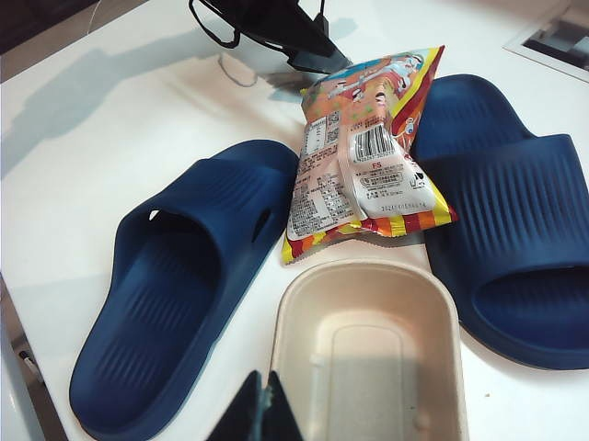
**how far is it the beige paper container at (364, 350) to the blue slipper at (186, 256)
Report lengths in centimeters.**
16.7cm

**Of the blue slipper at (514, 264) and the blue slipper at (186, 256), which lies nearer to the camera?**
the blue slipper at (514, 264)

